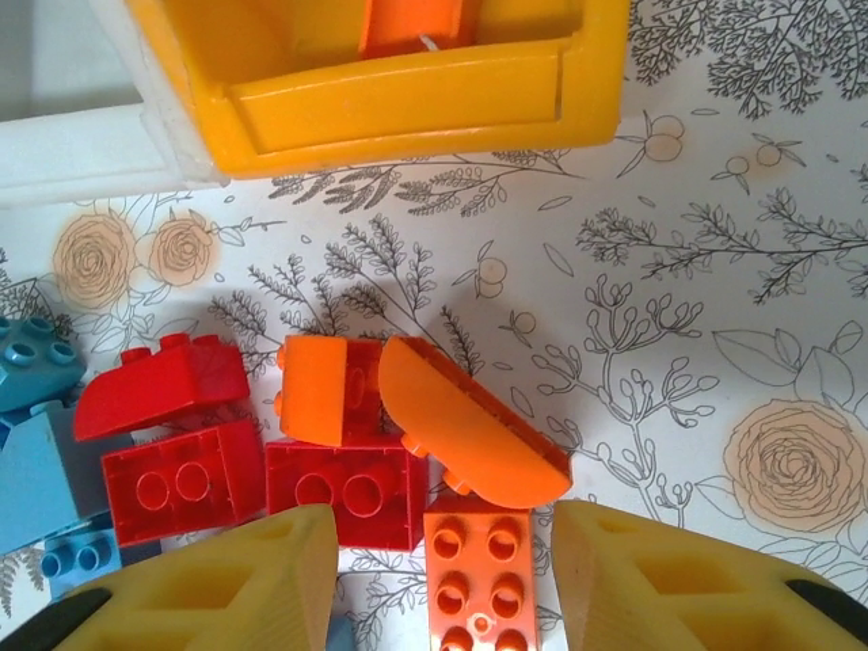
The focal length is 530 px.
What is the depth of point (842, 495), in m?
0.151
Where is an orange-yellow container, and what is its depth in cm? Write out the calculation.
Pixel: (278, 87)
Edge pixels: (176, 88), (620, 88)
Size in pixels = 620 − 176 = 444 px
Physical size ≈ 11.9 cm
Distance = focal length × physical size / size in pixels = 530 × 11.9 / 444 = 14.2 cm
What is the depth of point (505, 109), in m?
0.142
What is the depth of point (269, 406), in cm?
19.2
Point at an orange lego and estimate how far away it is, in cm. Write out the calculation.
Pixel: (495, 457)
Edge pixels: (380, 366), (547, 502)
Size in pixels = √((547 − 380)² + (502 − 366)²) = 215 px
Physical size ≈ 5.8 cm
Distance = focal length × physical size / size in pixels = 530 × 5.8 / 215 = 14.3 cm
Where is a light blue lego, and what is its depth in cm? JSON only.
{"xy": [41, 366], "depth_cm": 19.4}
